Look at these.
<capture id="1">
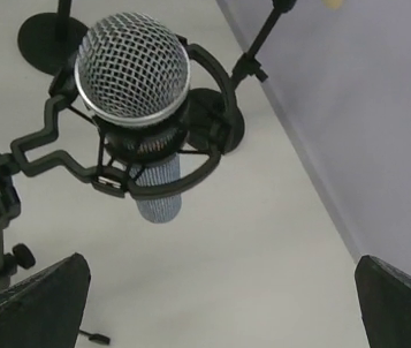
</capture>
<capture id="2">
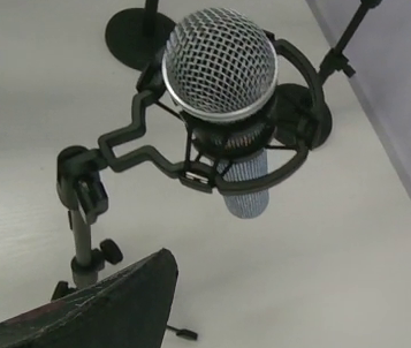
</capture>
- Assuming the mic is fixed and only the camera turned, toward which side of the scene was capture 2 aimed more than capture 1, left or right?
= left
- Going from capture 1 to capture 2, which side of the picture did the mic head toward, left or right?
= right
